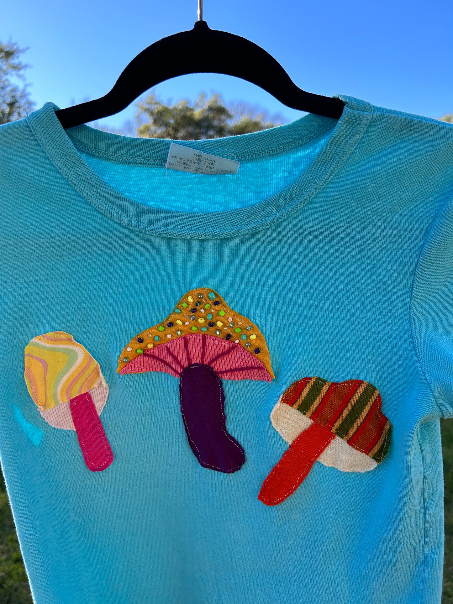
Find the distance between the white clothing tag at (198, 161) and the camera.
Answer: Approximately 15.4 inches.
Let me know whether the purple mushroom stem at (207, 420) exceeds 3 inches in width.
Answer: No.
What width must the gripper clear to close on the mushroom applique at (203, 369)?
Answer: Approximately 3.8 inches.
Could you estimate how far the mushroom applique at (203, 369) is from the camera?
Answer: Approximately 13.5 inches.
